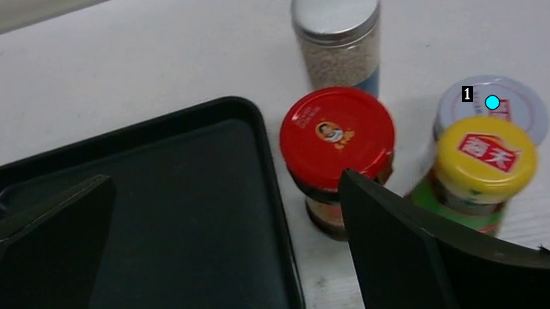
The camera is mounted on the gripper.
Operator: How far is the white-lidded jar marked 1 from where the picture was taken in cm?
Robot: 24.9 cm
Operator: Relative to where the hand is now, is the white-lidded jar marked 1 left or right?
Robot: Right
